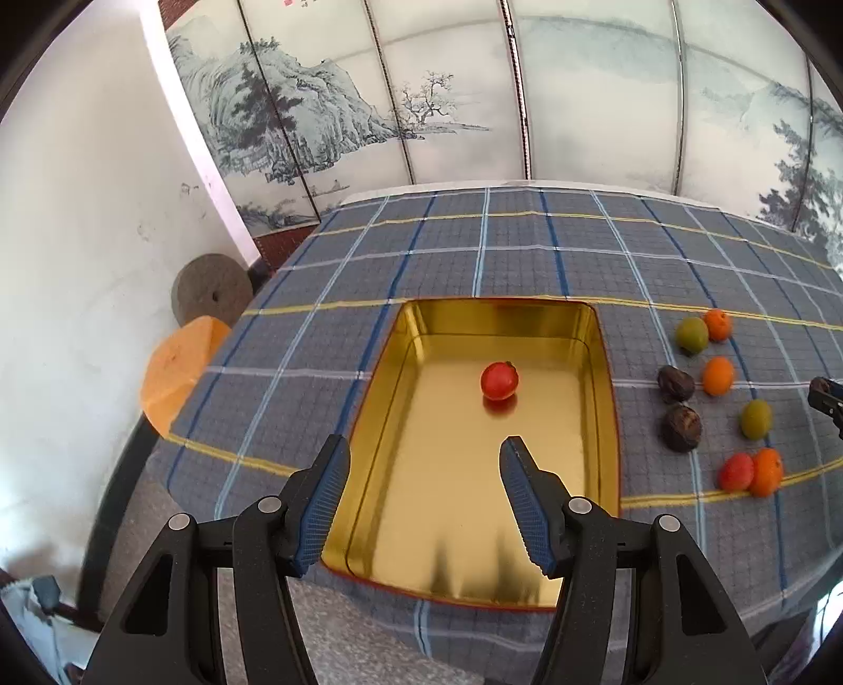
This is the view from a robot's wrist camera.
<question>Quick check: is the red fruit at (499, 381) less than 60 mm wide?
Options: Yes | No</question>
<answer>Yes</answer>
<question>Looking at the gold tin tray at (425, 521), would the plaid cloth at (288, 379) have to come closer to the camera or go farther from it to end up there?
Options: closer | farther</question>
<answer>closer</answer>
<question>So if the brown fruit at (680, 424) were to go to where the plaid cloth at (288, 379) is, what's that move in the camera's left/right, up/down and forward/back?
Options: 346 mm right, 28 mm down, 147 mm forward | 346 mm left, 28 mm up, 147 mm forward | 346 mm left, 28 mm down, 147 mm forward | 346 mm right, 28 mm up, 147 mm forward</question>
<answer>346 mm left, 28 mm up, 147 mm forward</answer>
<question>Imagine someone sliding the gold tin tray at (425, 521) over to the brown fruit at (680, 424). Right or left, in the image?
Options: left | right</question>
<answer>right</answer>
<question>With the brown fruit at (680, 424) as the reference, is the red fruit at (499, 381) to its left or right in the image?
Options: right | left</question>
<answer>left</answer>
